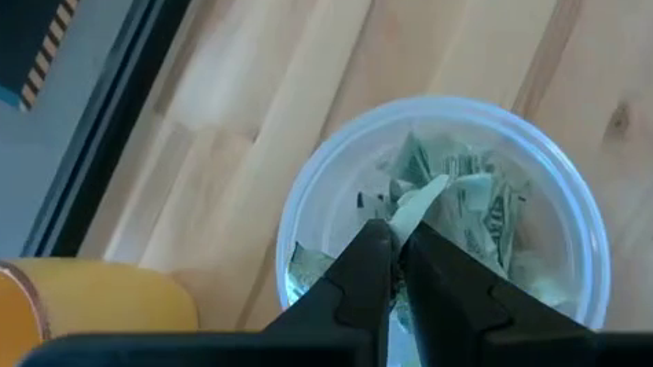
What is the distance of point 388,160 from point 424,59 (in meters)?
0.103

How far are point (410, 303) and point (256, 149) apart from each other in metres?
0.195

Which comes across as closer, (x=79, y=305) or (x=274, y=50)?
(x=79, y=305)

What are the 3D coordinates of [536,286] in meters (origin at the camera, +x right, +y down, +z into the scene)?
(0.067, 0.033, 0.139)

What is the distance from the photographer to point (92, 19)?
1.656 meters

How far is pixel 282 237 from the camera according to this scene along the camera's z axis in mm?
163

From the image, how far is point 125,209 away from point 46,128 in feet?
5.415

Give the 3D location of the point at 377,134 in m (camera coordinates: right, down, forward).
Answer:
(0.018, -0.018, 0.156)

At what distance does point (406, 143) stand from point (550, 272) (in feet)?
0.207

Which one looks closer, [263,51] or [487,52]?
[487,52]

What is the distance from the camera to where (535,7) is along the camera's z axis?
218 mm

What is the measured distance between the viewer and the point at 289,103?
268 millimetres

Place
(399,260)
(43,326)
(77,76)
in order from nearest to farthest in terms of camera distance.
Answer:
(399,260)
(43,326)
(77,76)

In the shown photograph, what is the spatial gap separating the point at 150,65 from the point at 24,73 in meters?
1.768

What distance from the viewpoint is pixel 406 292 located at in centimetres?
9.8

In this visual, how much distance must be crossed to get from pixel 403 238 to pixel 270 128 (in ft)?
0.613

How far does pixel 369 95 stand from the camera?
24.9 centimetres

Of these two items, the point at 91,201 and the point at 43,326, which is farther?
the point at 91,201

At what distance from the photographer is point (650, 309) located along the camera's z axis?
184mm

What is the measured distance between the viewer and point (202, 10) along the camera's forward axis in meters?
0.305

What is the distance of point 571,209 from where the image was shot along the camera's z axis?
0.128m

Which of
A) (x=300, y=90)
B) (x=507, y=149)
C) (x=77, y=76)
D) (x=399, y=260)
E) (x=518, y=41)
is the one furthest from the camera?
(x=77, y=76)

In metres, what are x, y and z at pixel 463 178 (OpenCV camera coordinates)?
(0.044, -0.002, 0.140)
